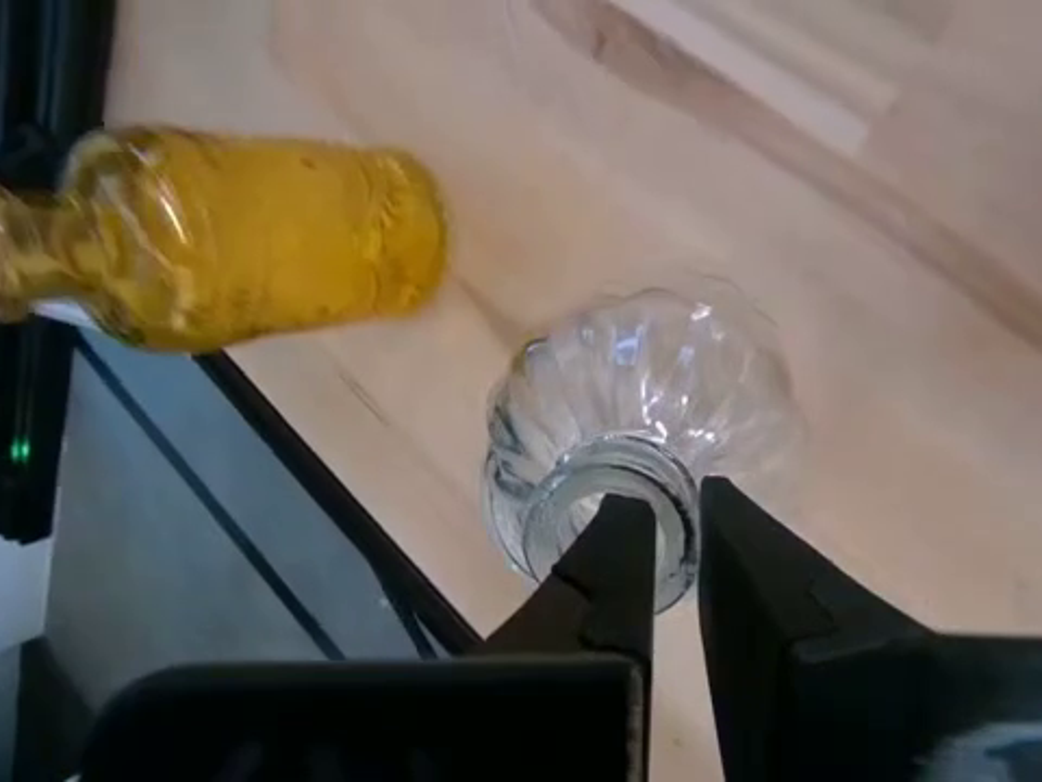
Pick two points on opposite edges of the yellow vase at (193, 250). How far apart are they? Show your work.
Real span ≈ 6.1 cm
Opposite edges: (193, 133), (193, 350)
Span in pixels = 350 − 133 = 217 px
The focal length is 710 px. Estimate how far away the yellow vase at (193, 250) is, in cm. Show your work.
Distance from the camera = focal length × real span ÷ span in pixels = 710 × 6.1 ÷ 217 = 20.0 cm
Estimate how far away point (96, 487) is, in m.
2.51
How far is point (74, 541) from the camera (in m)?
2.71
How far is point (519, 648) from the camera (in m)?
0.06
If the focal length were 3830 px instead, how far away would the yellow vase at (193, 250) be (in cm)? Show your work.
Distance from the camera = focal length × real span ÷ span in pixels = 3830 × 6.1 ÷ 217 = 107.7 cm
